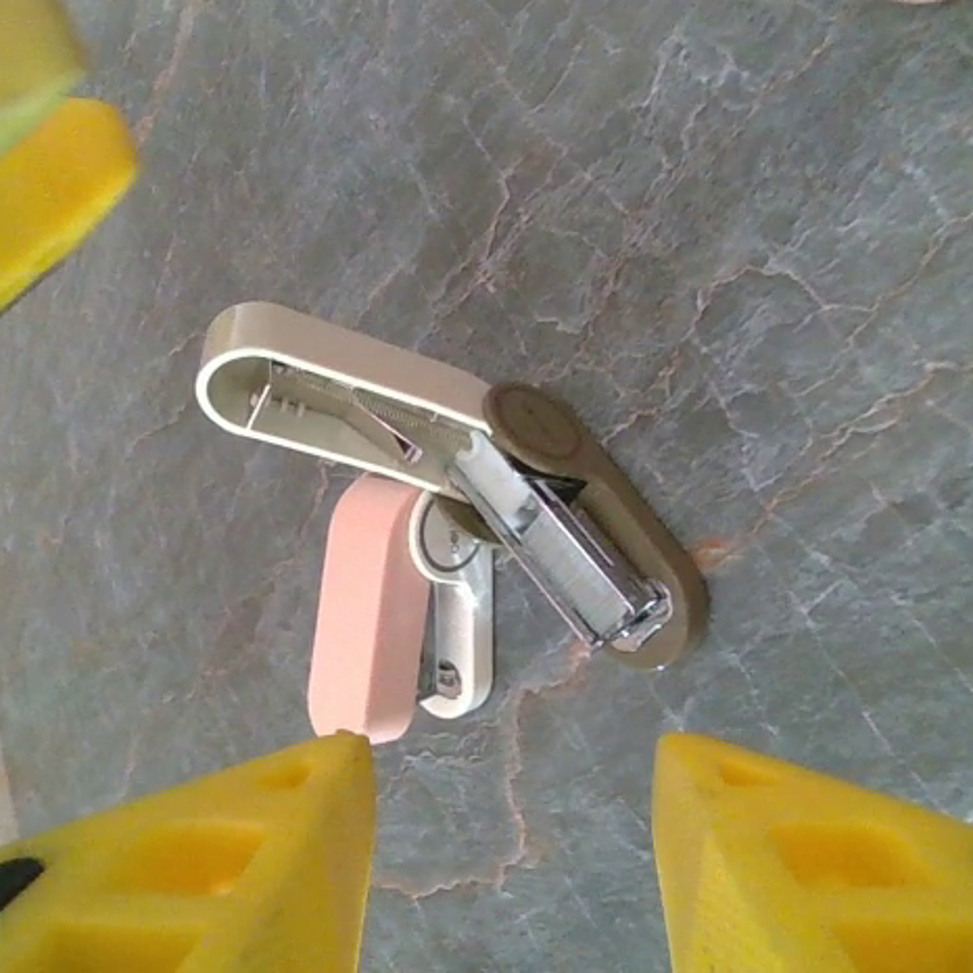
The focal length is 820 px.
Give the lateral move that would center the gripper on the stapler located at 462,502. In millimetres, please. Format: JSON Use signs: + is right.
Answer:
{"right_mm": -11}
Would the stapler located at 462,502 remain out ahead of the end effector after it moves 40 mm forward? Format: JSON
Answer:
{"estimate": true}
